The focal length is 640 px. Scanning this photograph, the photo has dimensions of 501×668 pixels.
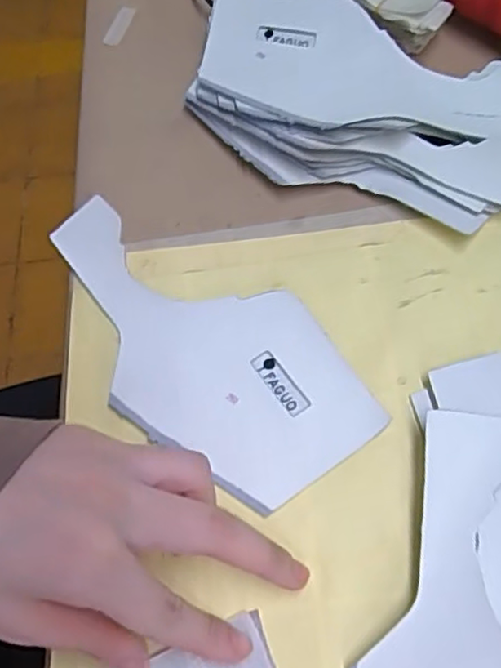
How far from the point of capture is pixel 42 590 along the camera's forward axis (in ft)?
0.77

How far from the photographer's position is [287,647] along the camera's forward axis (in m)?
0.28

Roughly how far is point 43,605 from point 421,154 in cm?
27.9

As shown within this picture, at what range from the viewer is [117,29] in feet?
1.36

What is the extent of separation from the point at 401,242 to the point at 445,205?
0.03 m

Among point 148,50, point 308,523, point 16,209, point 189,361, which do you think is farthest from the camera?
point 16,209

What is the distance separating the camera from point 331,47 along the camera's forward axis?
14.13 inches

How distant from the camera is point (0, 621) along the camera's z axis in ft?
0.81

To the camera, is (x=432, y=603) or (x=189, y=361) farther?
(x=189, y=361)

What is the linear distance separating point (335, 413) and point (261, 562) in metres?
0.07

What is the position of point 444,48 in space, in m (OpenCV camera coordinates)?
(0.125, -0.185, 0.390)

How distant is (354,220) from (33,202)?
1.04m

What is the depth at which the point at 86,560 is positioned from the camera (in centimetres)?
23.1

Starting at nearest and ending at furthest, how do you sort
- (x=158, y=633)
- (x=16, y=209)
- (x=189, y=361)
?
(x=158, y=633)
(x=189, y=361)
(x=16, y=209)

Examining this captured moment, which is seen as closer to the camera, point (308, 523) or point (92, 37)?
point (308, 523)

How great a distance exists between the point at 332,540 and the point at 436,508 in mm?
47

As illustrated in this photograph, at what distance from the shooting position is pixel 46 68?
134.6 centimetres

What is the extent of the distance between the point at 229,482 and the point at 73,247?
153 mm

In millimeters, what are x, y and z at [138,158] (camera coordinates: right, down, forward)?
(-67, -107, 381)

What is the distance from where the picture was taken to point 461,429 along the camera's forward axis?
0.922 ft

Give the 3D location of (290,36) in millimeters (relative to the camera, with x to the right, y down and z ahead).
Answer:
(24, -178, 364)

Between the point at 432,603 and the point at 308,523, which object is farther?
the point at 308,523

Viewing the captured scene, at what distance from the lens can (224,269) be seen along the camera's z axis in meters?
0.34
